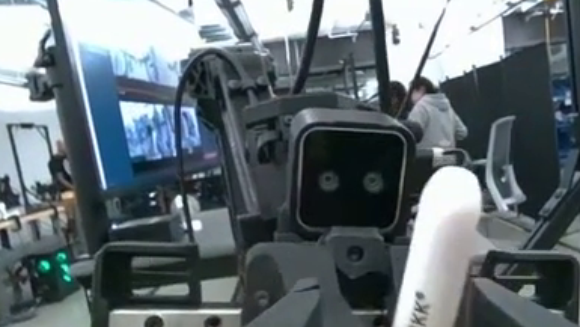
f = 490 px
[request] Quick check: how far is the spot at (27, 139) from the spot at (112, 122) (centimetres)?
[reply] distance from the spot at (27, 139) to the spot at (112, 122) is roughly 472.5 cm
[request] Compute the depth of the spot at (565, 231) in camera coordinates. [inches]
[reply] The z-distance from the camera to the spot at (565, 231) is 18.2 in.
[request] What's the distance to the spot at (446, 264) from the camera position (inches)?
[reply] The spot at (446, 264) sits 3.3 in from the camera.
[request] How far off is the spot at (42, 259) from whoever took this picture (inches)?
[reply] The spot at (42, 259) is at a depth of 180.8 in.
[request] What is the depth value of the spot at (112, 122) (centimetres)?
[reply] Along the camera's viewing axis, the spot at (112, 122) is 93.3 cm out.
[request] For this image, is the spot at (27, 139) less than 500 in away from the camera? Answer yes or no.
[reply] yes
